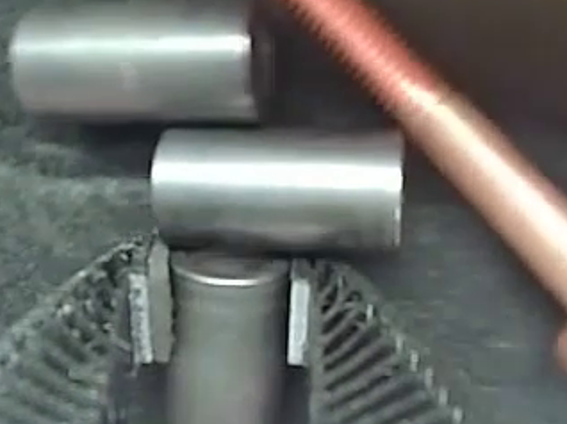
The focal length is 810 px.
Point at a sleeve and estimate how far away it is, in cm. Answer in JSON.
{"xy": [218, 417], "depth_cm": 12.1}
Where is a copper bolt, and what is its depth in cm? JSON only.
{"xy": [459, 168], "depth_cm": 12.0}
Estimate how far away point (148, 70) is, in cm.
11.5
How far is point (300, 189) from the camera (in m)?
0.112
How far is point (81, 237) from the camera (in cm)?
14.2
